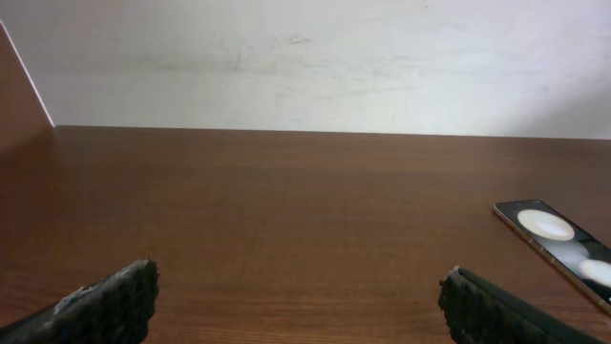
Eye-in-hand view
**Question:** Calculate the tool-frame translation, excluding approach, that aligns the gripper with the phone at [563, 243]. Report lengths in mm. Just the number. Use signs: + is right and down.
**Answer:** (+285, +147)

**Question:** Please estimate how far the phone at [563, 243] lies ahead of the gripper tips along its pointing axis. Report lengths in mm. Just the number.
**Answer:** 200

